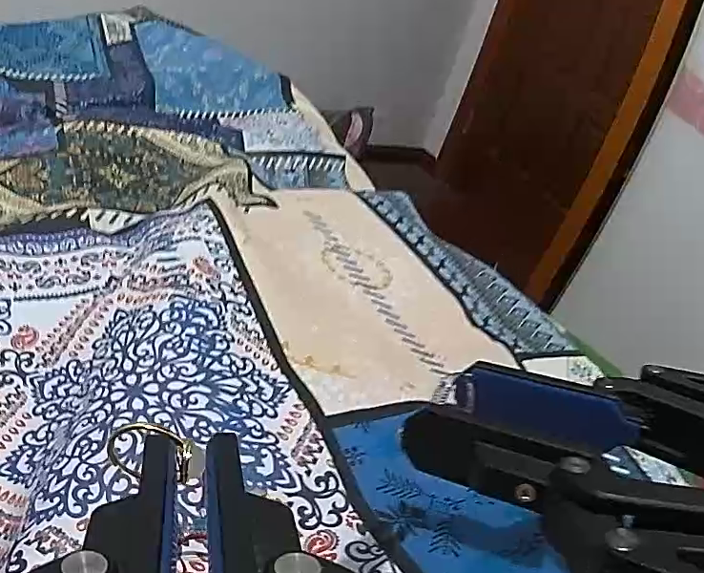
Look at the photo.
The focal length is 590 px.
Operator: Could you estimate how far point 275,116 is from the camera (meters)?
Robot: 0.74m
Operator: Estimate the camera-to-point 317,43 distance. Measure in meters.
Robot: 1.79m
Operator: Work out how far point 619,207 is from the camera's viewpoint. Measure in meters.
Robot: 1.24m
